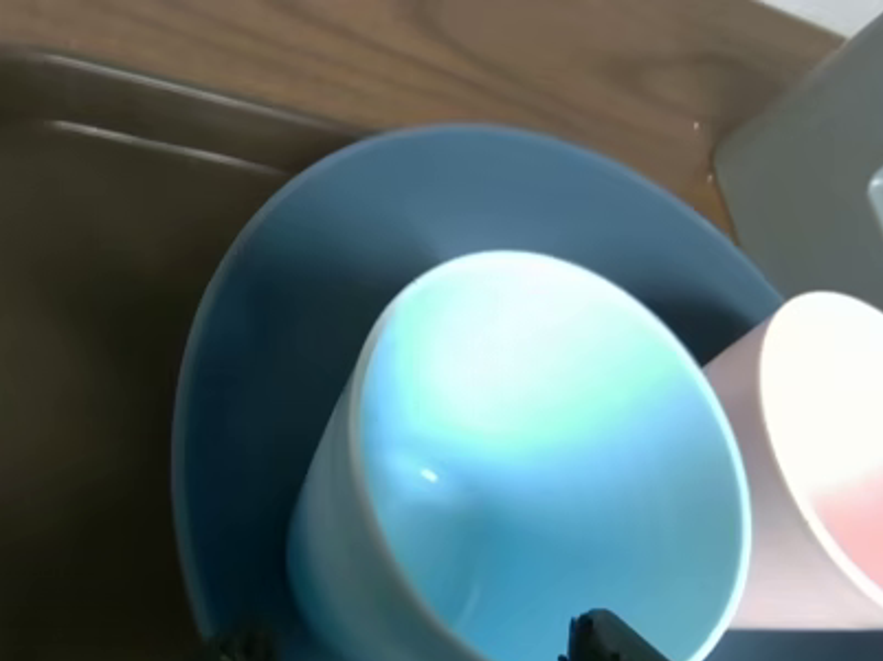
1. The cup at pixel 879,501: left or right of the hand?
Easy: right.
2. Would the cup at pixel 879,501 remain out ahead of the end effector after it moves 1 inch forward?
yes
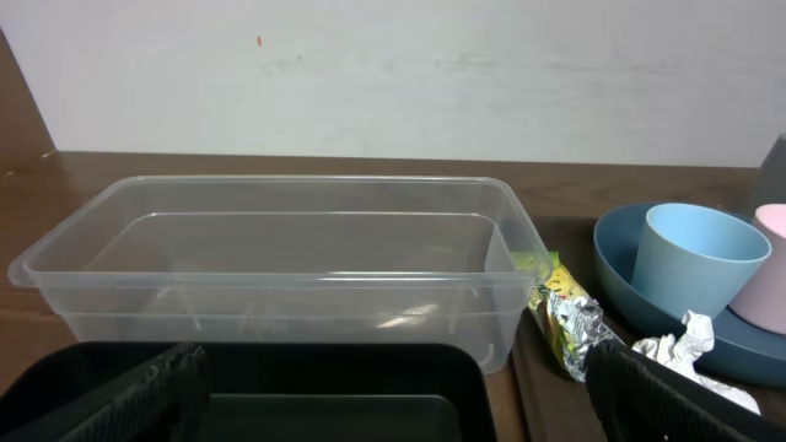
3. The white tissue: left or right of the hand?
Easy: right.
4. Would the white tissue remain out ahead of the end effector after it moves 1.9 inches forward?
yes
